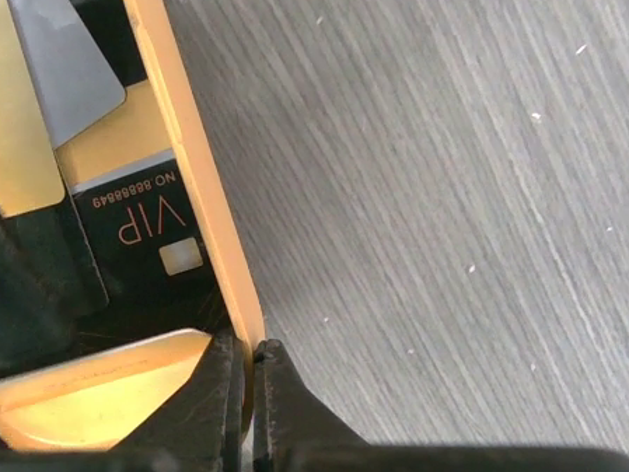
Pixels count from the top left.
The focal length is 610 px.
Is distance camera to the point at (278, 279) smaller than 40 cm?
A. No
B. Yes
B
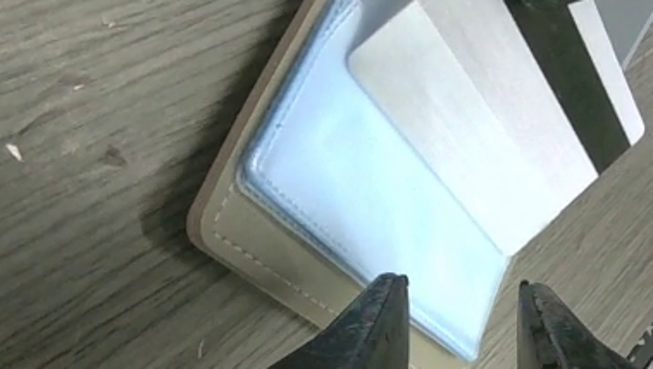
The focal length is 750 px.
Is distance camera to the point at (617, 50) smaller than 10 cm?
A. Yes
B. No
B
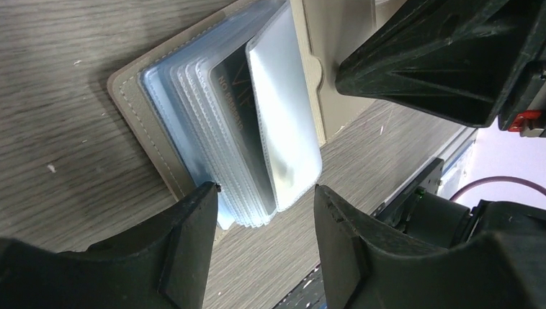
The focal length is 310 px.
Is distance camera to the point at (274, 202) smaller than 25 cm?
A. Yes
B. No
A
